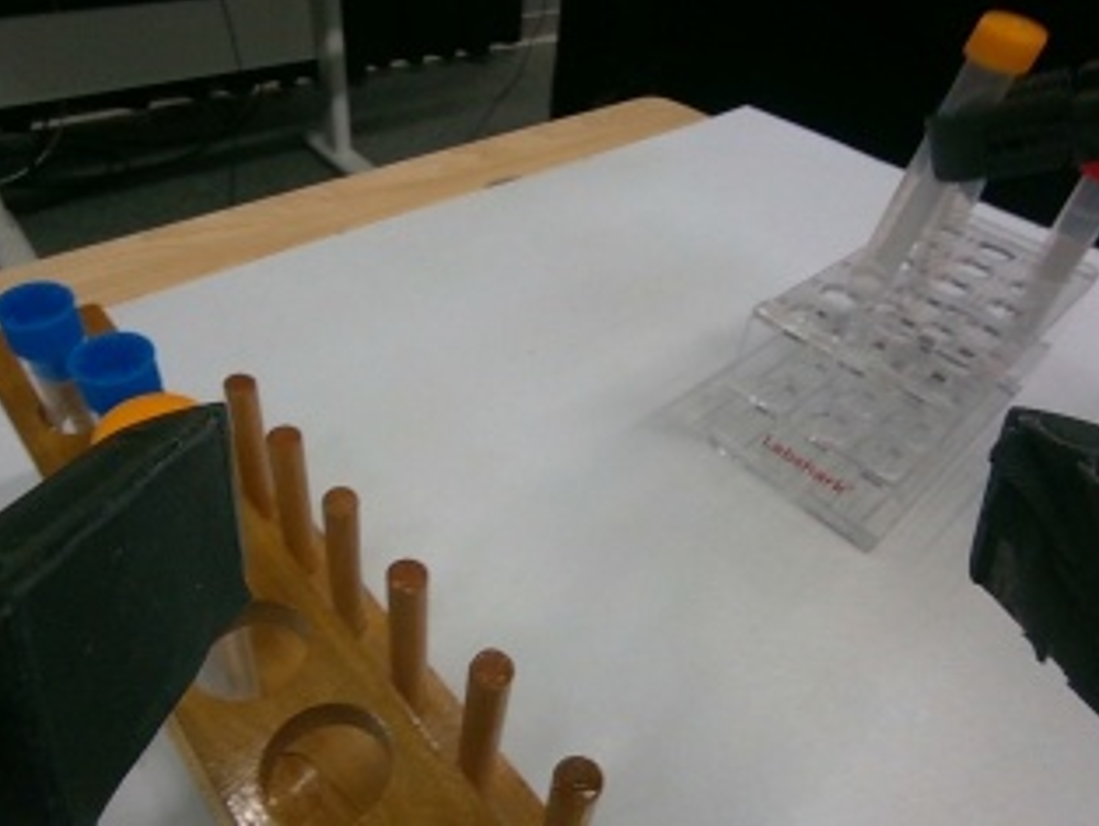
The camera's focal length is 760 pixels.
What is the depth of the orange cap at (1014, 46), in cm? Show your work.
Physical size ≈ 2.1 cm
Opposite edges: (978, 29), (1038, 58)
Size in pixels = √((1038 - 978)² + (58 - 29)²) = 67 px
Depth = focal length × physical size / size in pixels = 760 × 2.1 / 67 = 23.8 cm
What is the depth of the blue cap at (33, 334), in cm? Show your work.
Physical size ≈ 1.6 cm
Opposite edges: (10, 348), (74, 311)
Size in pixels = √((74 - 10)² + (348 - 311)²) = 74 px
Depth = focal length × physical size / size in pixels = 760 × 1.6 / 74 = 16.4 cm
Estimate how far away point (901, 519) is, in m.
0.31
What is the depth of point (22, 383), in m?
0.20
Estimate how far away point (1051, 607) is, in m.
0.08
